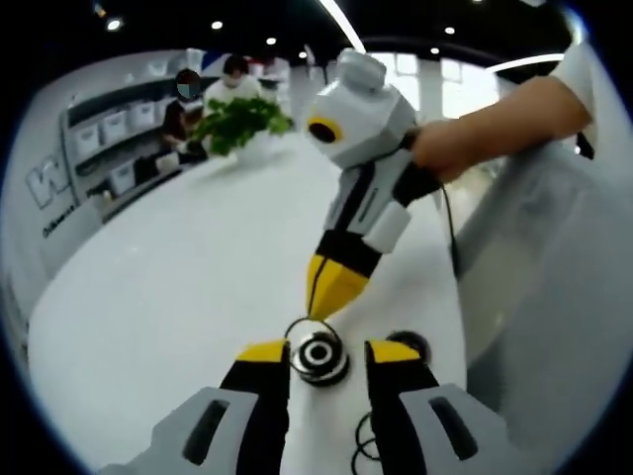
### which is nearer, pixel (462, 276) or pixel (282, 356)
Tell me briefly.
Looks like pixel (282, 356).

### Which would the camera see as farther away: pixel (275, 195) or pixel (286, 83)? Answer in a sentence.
My answer is pixel (286, 83).

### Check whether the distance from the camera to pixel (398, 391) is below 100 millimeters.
yes

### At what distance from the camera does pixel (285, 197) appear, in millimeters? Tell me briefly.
Looks like 437 millimeters.

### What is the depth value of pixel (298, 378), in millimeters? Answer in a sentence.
Pixel (298, 378) sits about 143 millimeters away.

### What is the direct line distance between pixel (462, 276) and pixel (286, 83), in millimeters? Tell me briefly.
Around 4617 millimeters.

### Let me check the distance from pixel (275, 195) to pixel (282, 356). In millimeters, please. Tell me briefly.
About 410 millimeters.

